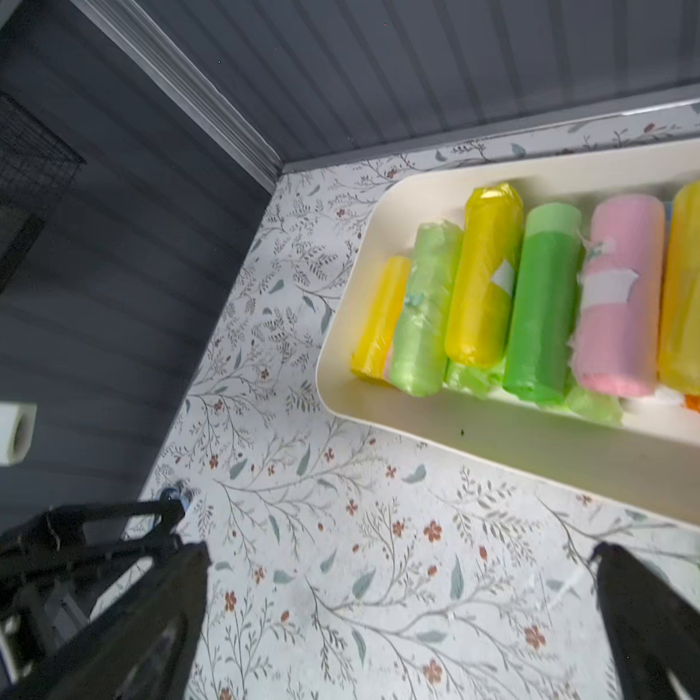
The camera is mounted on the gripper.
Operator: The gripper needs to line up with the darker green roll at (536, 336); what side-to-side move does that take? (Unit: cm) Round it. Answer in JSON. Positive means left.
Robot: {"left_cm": -9}
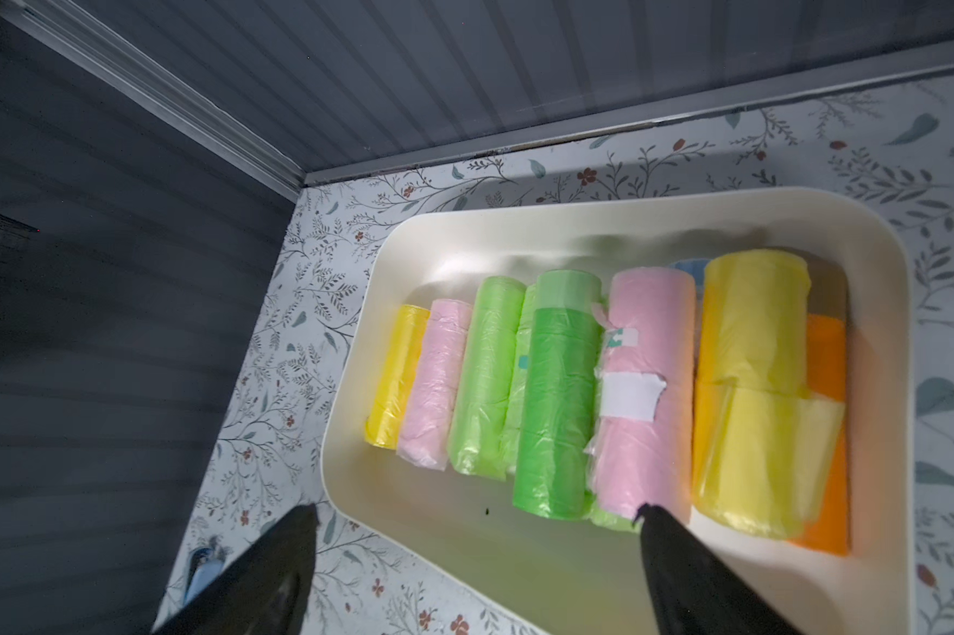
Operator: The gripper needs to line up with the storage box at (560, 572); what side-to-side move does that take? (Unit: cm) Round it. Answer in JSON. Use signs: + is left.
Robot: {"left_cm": -5}
